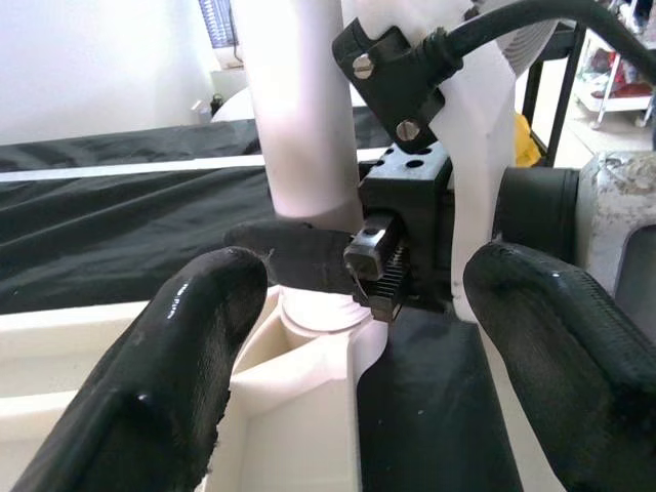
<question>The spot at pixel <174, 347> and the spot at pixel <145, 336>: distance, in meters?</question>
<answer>0.005 metres</answer>
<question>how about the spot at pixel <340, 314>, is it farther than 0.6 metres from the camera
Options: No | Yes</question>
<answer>No</answer>
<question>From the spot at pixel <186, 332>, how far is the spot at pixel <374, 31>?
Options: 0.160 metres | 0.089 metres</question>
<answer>0.089 metres</answer>
